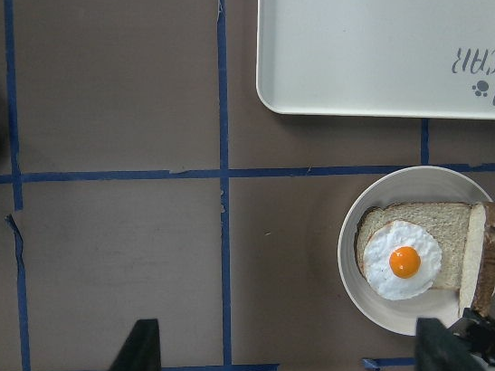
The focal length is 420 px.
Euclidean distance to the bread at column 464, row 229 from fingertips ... 40.9 centimetres.
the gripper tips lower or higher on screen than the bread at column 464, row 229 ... Lower.
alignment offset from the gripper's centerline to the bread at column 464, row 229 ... Right by 23.6 centimetres and down by 3.9 centimetres.
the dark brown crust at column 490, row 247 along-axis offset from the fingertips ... 28.8 centimetres.
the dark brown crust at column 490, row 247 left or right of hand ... Right.
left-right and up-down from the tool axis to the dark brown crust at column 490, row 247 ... Right by 24.3 centimetres and down by 4.9 centimetres.
